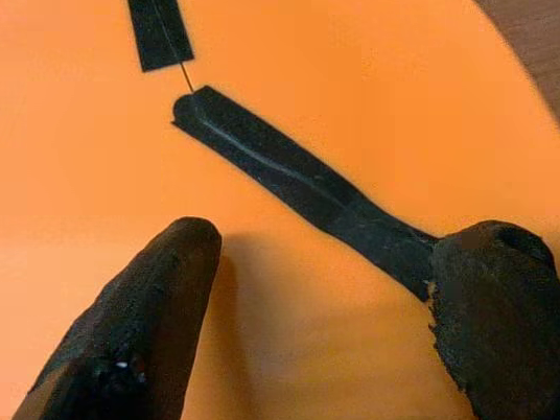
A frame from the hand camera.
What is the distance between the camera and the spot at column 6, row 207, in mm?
121
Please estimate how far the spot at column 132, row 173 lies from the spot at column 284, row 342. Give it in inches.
2.6
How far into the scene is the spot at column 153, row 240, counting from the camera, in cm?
8.7
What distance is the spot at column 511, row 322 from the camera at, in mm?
71
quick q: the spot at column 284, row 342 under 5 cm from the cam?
No
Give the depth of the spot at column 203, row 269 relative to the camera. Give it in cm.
9.2
